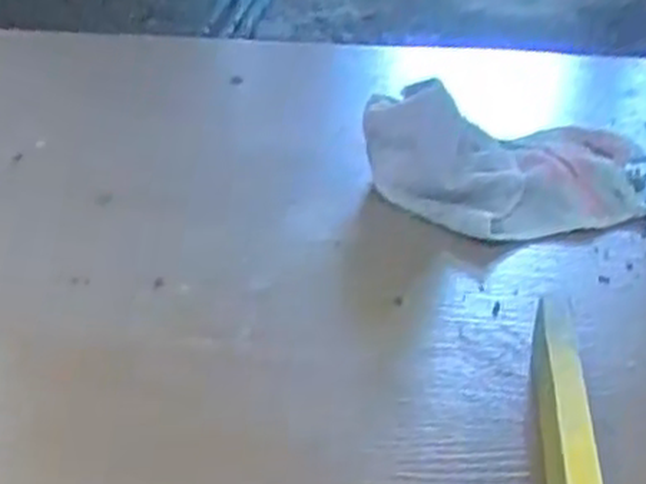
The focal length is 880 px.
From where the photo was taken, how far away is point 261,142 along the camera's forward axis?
1.117 meters

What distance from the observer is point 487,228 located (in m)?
0.743

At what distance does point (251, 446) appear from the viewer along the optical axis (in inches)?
22.47

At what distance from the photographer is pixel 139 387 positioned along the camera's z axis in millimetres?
596

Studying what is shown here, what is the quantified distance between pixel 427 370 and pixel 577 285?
0.159 metres

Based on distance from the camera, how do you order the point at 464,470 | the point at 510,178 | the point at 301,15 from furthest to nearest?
the point at 301,15 > the point at 510,178 > the point at 464,470

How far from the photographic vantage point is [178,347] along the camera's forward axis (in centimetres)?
62.3

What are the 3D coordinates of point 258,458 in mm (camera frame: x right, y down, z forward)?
(-41, 139, 567)

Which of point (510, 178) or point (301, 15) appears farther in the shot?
point (301, 15)

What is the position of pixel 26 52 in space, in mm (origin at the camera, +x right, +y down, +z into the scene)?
(-363, -233, 1084)

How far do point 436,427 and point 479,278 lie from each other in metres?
0.167

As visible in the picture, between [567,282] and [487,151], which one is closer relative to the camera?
[567,282]

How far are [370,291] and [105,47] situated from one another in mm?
570

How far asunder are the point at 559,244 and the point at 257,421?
0.314 m

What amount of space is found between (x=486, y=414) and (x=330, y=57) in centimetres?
57.7

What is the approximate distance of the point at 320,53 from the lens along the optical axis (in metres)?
1.044

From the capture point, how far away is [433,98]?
0.772 metres

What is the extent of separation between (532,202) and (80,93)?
591mm

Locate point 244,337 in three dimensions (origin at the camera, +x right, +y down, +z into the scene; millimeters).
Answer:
(-56, 68, 627)

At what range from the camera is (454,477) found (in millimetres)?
547

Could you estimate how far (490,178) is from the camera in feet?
2.598

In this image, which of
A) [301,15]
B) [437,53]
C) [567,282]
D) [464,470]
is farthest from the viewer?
[301,15]

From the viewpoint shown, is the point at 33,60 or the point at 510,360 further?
the point at 33,60
